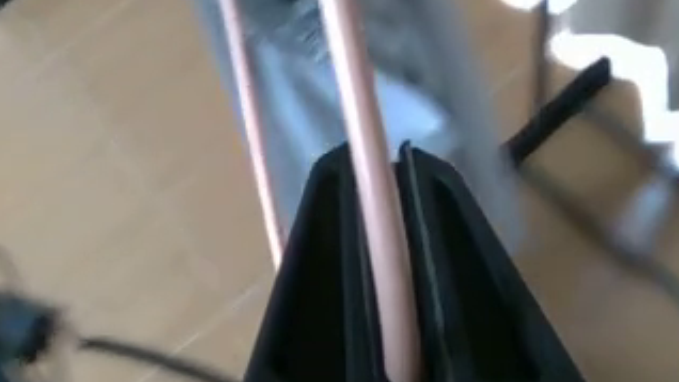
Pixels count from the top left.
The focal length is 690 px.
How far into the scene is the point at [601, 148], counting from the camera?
The point at [601, 148] is at a depth of 1157 mm.

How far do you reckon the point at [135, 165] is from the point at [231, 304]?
The estimated distance from the point at [231, 304] to the point at [135, 165] is 376 mm.

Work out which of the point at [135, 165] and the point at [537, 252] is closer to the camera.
For the point at [135, 165] versus the point at [537, 252], closer to the camera is the point at [537, 252].

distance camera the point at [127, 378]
From the viewpoint of this photo, the point at [127, 378] is 1193 mm away.

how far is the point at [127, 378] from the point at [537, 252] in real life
A string stretched from the point at [537, 252] to the point at [127, 378] would measure 723 mm.

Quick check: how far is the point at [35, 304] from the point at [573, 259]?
The estimated distance from the point at [573, 259] to the point at [35, 304] is 972 mm.

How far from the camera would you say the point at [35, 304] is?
Along the camera's viewing axis, the point at [35, 304] is 1305 mm out.

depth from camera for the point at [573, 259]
The camera sees the point at [573, 259] at a depth of 1097 mm.

